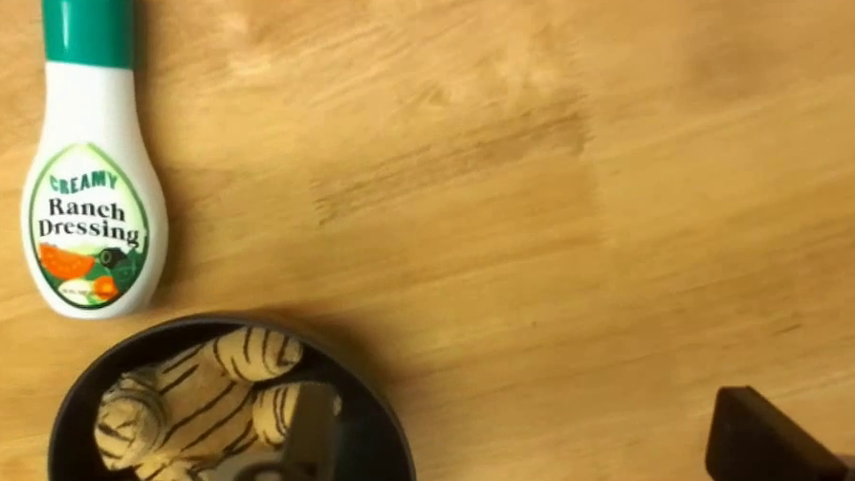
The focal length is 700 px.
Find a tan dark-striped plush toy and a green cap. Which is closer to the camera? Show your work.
Tan dark-striped plush toy: pixel (187, 414), depth ≈ 32.3 cm
Green cap: pixel (76, 22), depth ≈ 28.7 cm
Comparison: 28.7 < 32.3
Closer: green cap
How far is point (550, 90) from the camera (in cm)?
32.3
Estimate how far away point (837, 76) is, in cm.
31.6
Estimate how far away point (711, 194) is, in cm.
33.7
